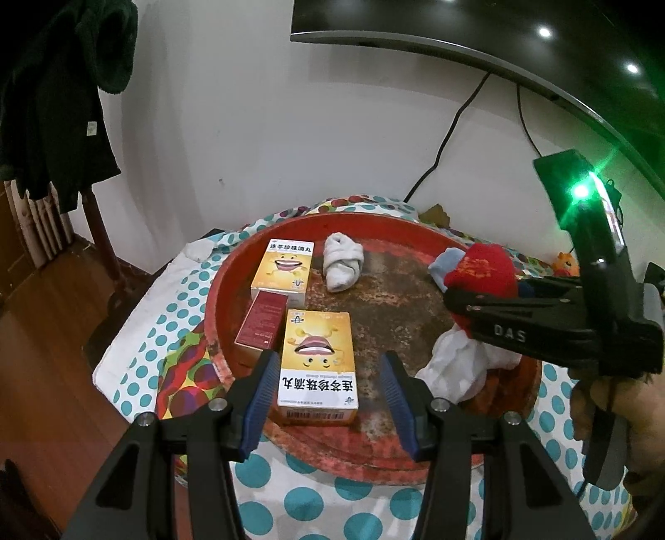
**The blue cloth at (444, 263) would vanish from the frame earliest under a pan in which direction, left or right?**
Left.

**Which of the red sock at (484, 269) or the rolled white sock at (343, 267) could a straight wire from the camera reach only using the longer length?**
The rolled white sock.

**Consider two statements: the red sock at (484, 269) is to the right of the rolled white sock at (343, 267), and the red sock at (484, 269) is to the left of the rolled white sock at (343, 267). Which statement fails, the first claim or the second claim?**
The second claim.

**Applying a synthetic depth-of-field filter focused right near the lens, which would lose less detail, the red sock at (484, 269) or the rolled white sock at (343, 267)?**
The red sock.

